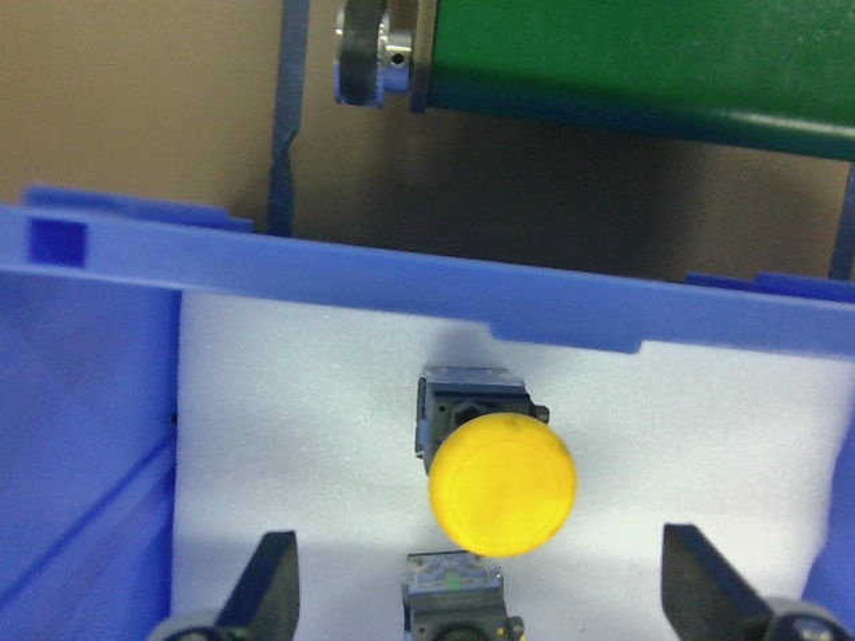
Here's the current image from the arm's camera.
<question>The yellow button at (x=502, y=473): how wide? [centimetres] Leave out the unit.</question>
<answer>3.8</answer>
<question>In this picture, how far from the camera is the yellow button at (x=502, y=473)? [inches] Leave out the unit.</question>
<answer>6.2</answer>
